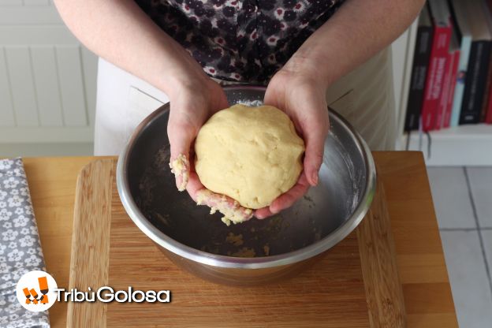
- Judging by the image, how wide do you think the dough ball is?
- The dough ball: about 0.12 meters.
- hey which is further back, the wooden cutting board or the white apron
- It would be the white apron.
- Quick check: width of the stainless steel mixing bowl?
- Somewhere near 0.30 meters.
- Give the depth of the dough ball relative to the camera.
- Maybe 1.14 meters.
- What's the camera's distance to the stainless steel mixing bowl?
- It's about 1.24 meters away.
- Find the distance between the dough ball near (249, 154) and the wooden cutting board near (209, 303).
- Looks like 0.18 meters.
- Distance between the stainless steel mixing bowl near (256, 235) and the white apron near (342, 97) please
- Straight line: 0.26 meters.
